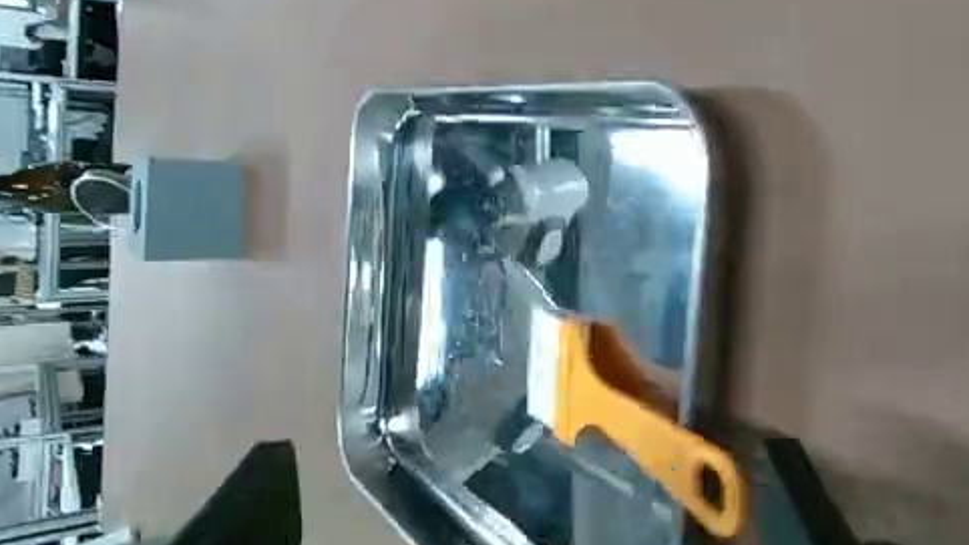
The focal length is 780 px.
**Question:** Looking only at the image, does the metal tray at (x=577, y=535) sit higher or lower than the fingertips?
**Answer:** lower

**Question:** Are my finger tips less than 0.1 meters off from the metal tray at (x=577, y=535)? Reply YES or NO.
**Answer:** NO

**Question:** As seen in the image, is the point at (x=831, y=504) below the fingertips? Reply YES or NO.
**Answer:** YES

